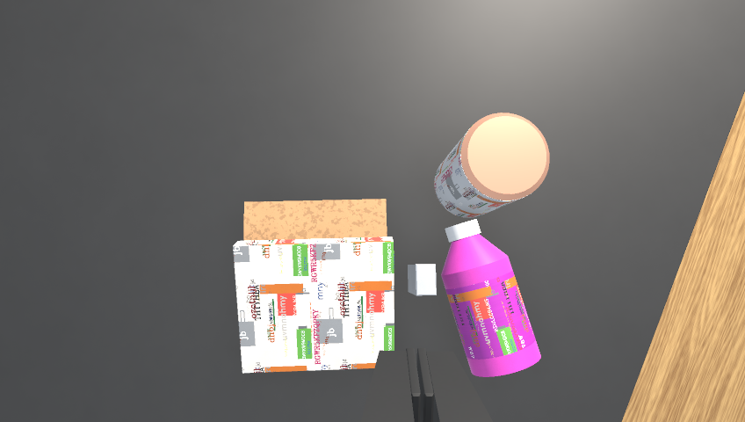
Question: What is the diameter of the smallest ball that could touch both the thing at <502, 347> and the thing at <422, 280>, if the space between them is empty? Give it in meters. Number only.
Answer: 0.010

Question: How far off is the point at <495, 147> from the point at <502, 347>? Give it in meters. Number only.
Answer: 0.164

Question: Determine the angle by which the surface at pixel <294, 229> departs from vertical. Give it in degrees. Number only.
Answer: 90

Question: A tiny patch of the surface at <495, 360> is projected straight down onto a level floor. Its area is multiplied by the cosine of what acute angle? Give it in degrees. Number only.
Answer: 28

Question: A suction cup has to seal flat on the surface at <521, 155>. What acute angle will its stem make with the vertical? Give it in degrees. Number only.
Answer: 0

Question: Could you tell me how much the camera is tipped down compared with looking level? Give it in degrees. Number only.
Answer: 82

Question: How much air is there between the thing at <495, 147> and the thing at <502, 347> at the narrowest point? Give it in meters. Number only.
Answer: 0.004

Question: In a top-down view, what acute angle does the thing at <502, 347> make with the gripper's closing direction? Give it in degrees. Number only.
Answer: 73

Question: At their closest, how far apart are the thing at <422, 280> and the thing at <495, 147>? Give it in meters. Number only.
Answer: 0.056

